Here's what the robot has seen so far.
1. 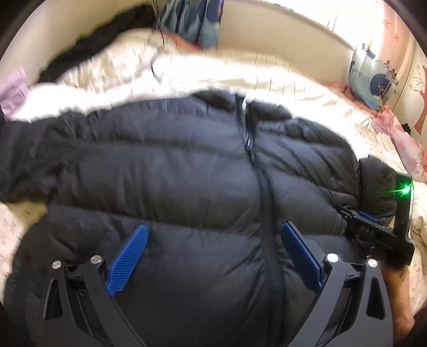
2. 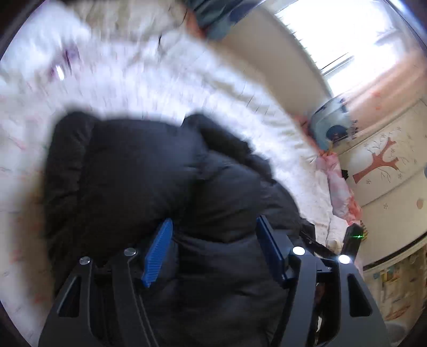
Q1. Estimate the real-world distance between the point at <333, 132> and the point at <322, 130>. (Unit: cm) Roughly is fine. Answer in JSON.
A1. {"estimate_cm": 12}

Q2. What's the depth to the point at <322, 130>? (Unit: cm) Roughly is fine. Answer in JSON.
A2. {"estimate_cm": 110}

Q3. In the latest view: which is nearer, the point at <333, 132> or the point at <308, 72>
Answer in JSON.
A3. {"estimate": "point at <308, 72>"}

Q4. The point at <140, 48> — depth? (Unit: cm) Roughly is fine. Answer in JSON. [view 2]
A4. {"estimate_cm": 32}

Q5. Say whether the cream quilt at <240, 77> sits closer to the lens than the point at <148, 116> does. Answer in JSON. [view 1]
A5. {"estimate": false}

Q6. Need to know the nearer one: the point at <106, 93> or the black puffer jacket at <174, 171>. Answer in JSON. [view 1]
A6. {"estimate": "black puffer jacket at <174, 171>"}

